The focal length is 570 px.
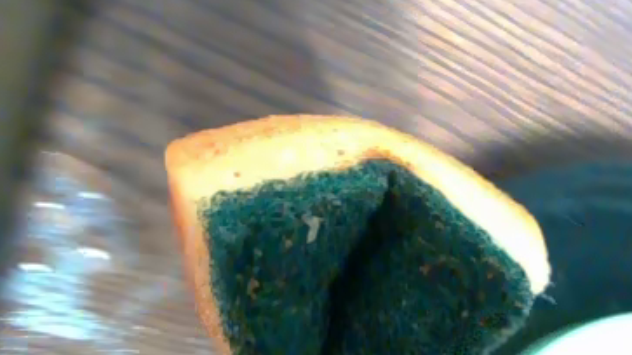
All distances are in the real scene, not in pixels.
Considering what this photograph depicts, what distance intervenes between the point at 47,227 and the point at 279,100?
0.287 feet

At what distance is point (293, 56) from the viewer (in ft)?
0.671

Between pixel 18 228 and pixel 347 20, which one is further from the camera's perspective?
pixel 347 20

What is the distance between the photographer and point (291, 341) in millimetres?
69

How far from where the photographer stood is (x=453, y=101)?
0.228 metres

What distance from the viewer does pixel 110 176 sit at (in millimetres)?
184

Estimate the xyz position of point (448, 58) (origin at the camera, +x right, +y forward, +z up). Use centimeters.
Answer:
(5.3, 22.6, 4.8)

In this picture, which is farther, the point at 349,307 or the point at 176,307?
the point at 176,307

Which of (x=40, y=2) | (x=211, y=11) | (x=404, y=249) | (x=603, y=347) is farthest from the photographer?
(x=603, y=347)

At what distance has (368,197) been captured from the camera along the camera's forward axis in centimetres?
7.1

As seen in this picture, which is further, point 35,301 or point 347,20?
point 347,20

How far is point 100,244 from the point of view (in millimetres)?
183

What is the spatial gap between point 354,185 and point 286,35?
0.144 meters

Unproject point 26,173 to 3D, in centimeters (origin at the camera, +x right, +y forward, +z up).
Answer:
(-9.0, 17.5, 0.1)

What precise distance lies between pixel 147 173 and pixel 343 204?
13.2 centimetres

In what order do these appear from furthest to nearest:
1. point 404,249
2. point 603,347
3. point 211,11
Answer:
point 603,347
point 211,11
point 404,249

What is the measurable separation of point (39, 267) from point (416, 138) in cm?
14.2

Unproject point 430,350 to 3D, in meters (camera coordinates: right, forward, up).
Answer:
(0.014, 0.071, -0.022)

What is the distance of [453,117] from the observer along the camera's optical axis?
0.747ft

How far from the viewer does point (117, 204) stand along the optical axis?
0.185 meters

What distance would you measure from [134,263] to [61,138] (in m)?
0.047

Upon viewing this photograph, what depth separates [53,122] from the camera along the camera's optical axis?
0.583 ft
